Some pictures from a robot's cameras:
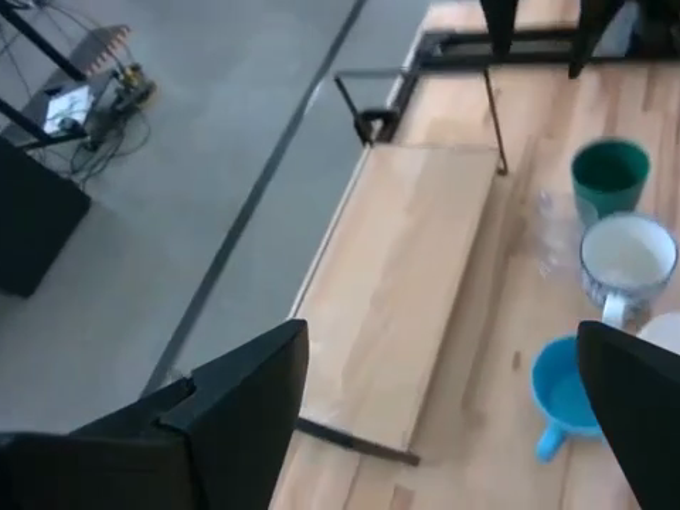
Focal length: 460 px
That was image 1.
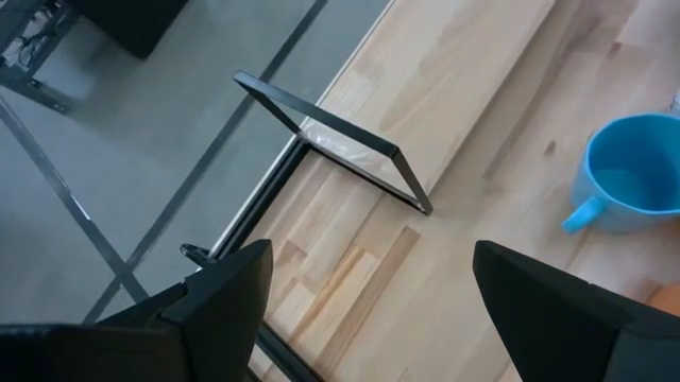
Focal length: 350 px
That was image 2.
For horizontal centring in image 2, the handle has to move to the left.
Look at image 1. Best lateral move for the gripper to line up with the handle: right.
